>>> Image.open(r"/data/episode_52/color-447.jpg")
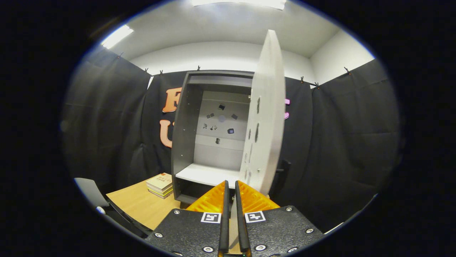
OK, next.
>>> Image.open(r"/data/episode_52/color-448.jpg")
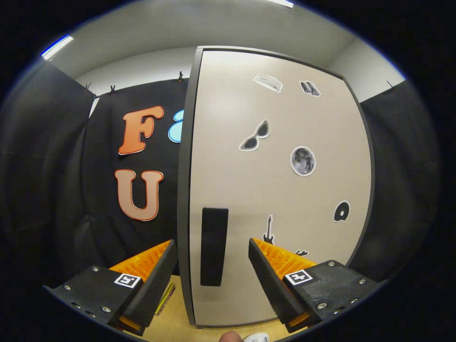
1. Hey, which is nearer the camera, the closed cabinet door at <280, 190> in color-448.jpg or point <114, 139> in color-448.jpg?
the closed cabinet door at <280, 190> in color-448.jpg
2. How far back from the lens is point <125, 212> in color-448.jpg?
around 66.5 cm
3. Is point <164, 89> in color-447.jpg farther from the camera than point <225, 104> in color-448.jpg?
yep
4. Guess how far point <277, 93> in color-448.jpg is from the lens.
around 21.9 cm
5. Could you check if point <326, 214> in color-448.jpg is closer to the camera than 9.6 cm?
nope
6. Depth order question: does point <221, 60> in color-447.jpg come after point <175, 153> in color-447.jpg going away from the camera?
yep
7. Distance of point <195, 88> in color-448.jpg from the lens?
around 21.6 cm
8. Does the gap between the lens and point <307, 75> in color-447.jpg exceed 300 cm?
nope
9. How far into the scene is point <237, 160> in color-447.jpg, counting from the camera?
around 79.7 cm
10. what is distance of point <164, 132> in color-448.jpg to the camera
around 72.4 cm
